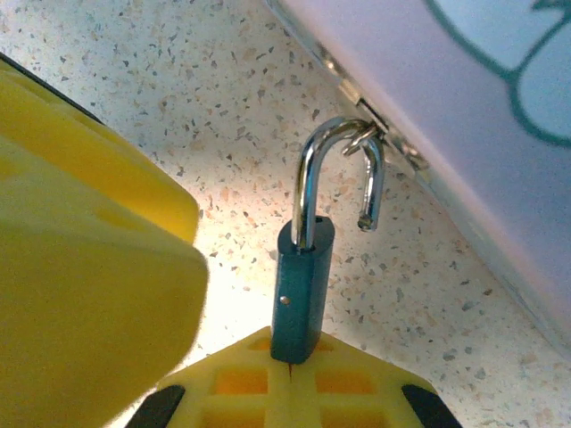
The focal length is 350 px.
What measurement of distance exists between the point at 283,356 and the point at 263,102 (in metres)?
0.081

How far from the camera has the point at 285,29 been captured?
0.370 ft

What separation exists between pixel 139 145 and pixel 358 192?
0.273 ft

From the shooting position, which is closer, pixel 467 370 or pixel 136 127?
pixel 467 370

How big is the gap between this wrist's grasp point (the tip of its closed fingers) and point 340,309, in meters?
0.027

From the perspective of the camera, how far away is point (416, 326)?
0.354 feet

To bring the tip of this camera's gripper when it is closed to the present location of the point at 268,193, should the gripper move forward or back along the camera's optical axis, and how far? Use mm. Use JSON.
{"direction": "forward", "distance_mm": 26}

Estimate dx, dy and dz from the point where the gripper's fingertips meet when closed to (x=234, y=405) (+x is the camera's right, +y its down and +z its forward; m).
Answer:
(-0.010, -0.002, -0.033)

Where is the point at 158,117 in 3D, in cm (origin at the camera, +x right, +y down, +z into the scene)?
(-4.7, -3.7, 12.8)

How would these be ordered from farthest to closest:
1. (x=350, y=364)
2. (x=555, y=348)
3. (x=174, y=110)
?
1. (x=174, y=110)
2. (x=555, y=348)
3. (x=350, y=364)

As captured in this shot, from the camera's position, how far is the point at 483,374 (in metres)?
0.103

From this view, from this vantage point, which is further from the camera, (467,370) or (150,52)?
(150,52)

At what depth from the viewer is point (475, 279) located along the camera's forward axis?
0.335 feet

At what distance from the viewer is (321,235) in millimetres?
69

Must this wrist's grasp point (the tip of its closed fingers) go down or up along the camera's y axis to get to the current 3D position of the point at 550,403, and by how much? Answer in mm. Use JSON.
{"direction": "down", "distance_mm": 19}

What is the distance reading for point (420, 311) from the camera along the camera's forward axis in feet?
0.352

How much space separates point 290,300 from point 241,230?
0.060 meters

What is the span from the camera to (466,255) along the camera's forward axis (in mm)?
102

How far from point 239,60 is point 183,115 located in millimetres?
28

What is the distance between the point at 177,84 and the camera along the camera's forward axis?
4.94 inches

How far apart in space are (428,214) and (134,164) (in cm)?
8.2

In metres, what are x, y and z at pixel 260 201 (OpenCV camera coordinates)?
(-0.009, -0.006, 0.119)

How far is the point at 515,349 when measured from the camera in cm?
10.0

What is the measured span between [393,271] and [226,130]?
7.3 centimetres

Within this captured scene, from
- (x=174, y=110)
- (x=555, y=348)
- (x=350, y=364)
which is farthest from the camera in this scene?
(x=174, y=110)

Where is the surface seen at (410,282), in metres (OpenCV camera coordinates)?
(0.038, 0.020, 0.107)
